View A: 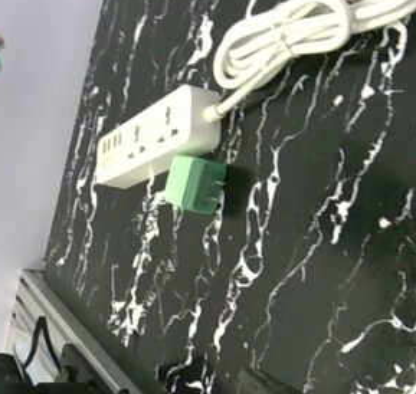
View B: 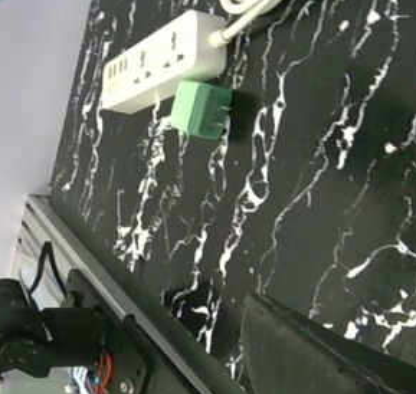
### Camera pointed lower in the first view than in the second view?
no

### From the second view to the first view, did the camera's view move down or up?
up

